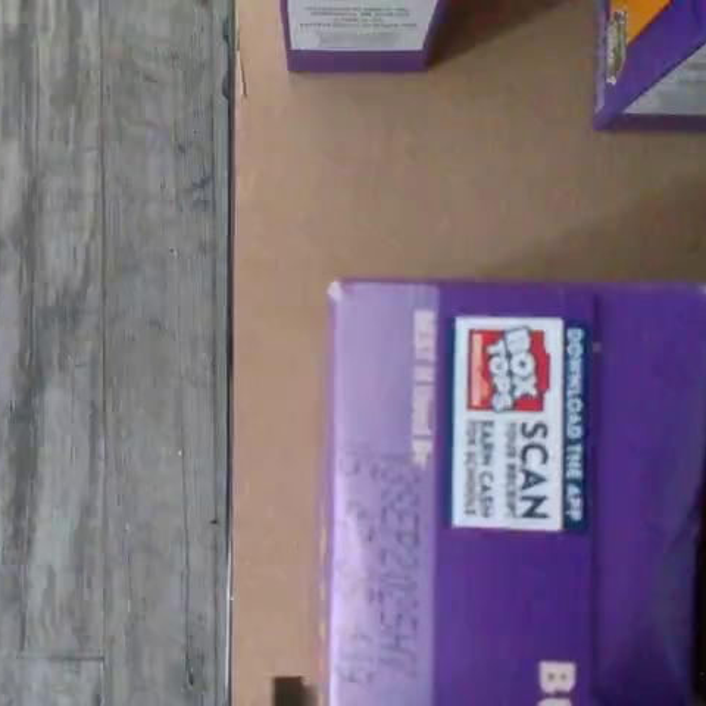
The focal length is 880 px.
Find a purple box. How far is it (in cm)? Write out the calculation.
Location: (519, 425)
Endpoints: (324, 493), (699, 498)
Size in the image = sqrt((699 - 324)^2 + (498 - 493)^2) = 375 px
Actual size ≈ 4.4 cm
Distance from the camera = focal length * actual size / size in the image = 880 * 4.4 / 375 = 10.3 cm
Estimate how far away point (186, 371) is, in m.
0.378
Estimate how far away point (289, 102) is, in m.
0.307
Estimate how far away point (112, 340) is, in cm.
37.8
